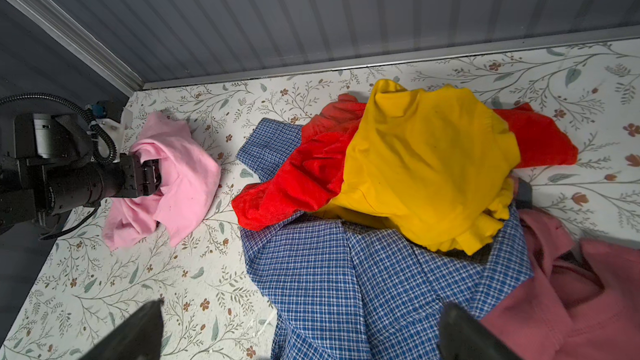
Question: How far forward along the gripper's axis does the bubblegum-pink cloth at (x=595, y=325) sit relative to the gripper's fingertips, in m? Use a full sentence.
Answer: The forward offset of the bubblegum-pink cloth at (x=595, y=325) from the gripper's fingertips along the approach axis is 0.079 meters.

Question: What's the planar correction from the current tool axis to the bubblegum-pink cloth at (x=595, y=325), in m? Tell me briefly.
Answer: It's 0.238 meters to the right and 0.125 meters down.

